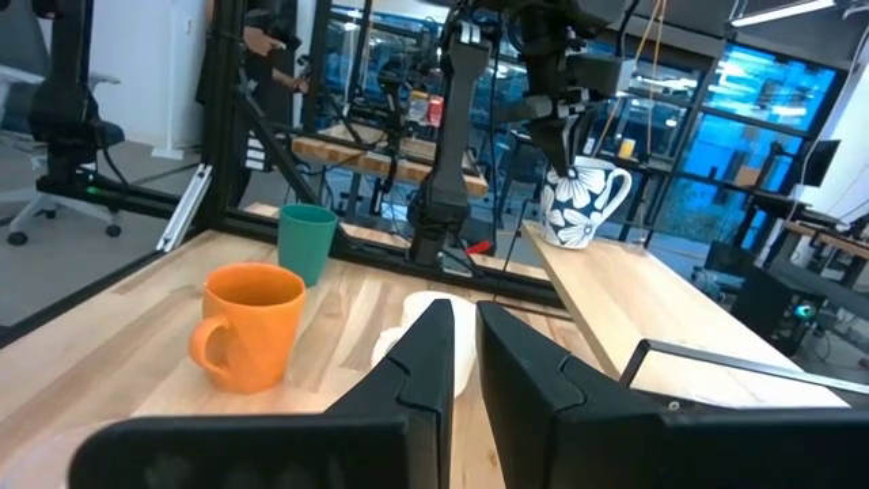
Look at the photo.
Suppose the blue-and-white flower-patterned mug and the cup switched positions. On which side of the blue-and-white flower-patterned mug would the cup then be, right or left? Right
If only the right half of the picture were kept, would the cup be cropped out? Yes
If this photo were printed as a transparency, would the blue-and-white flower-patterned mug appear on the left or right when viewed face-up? Right
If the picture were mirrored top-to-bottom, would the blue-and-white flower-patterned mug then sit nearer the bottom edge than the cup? Yes
